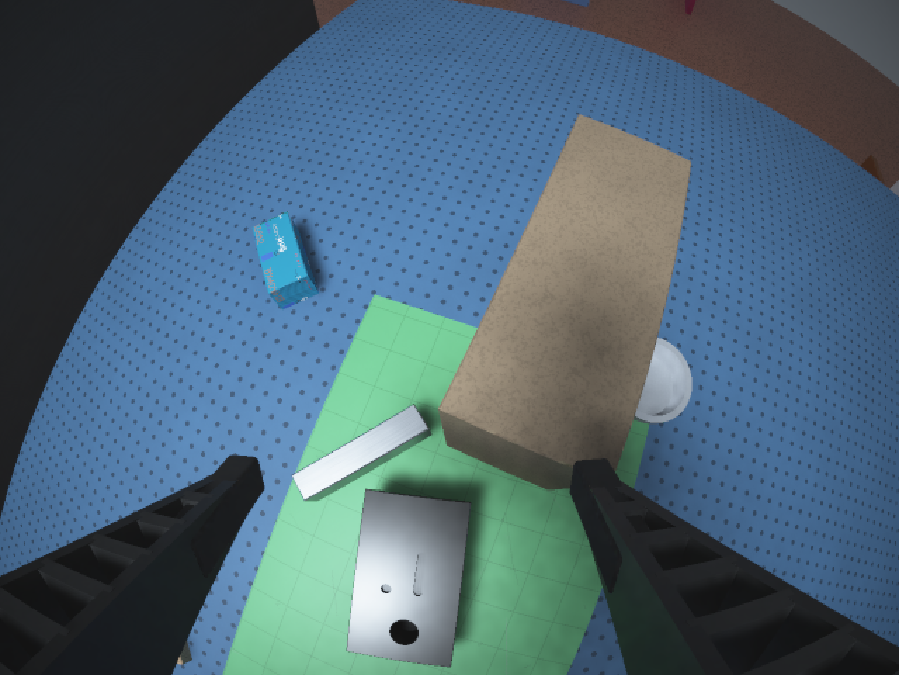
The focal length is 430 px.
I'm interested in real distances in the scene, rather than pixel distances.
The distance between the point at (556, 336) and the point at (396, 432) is 0.119 metres.
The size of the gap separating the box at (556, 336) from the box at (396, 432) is 0.011 metres.
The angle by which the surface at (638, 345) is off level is 0 degrees.
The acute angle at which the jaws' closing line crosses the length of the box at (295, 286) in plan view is 66 degrees.
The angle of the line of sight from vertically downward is 21 degrees.
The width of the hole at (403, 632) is 0.016 metres.
